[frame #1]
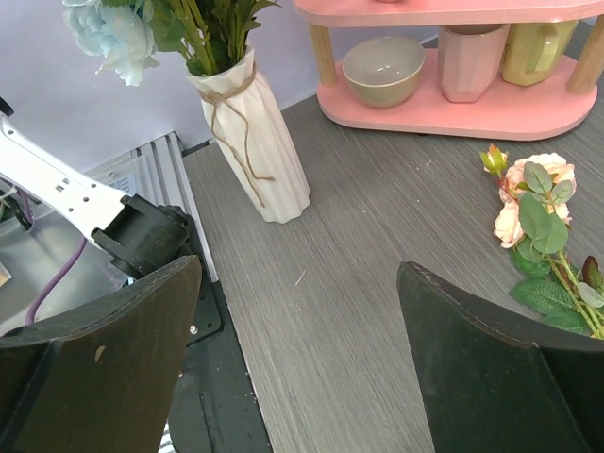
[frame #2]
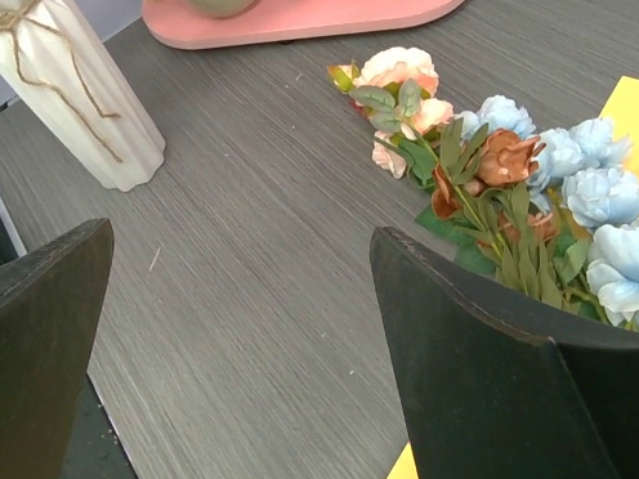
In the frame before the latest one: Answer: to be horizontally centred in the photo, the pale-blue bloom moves right.
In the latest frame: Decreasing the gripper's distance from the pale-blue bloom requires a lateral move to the right.
